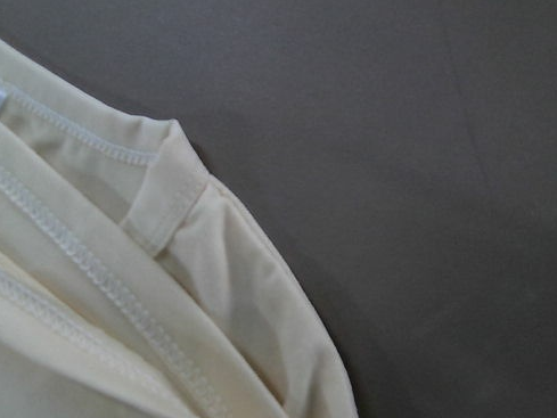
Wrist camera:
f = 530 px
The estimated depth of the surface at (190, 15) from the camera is 182 mm.
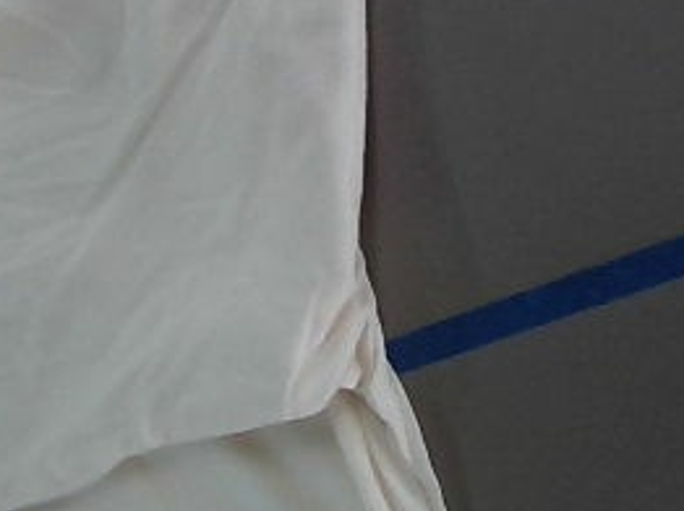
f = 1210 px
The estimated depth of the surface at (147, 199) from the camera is 350 mm.
